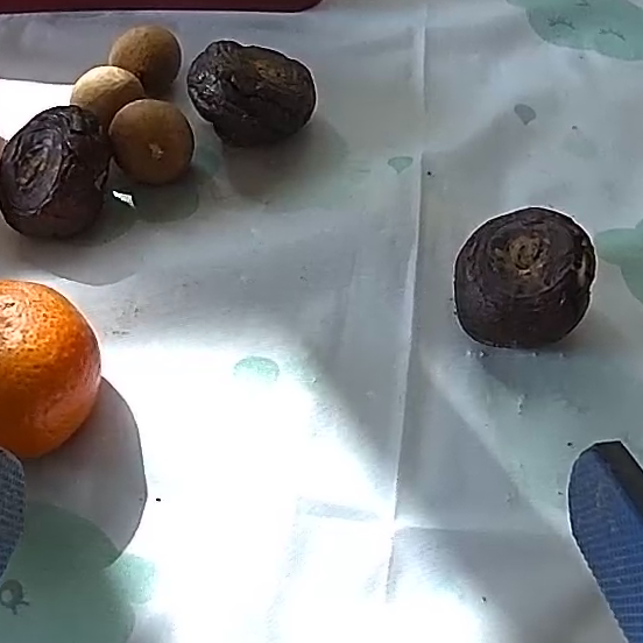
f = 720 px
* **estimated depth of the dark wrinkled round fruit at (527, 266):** 16.5 cm
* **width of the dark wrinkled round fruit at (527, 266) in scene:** 3.4 cm
